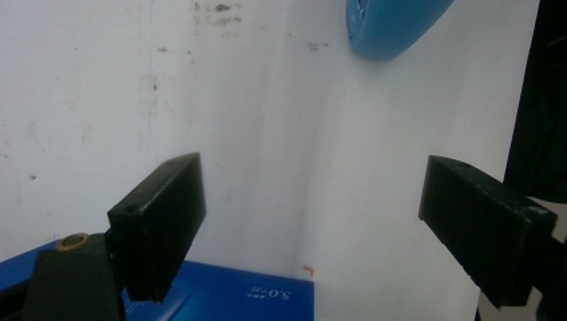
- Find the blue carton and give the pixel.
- (221, 294)
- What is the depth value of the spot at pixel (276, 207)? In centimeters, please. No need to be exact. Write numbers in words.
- twenty-five centimetres
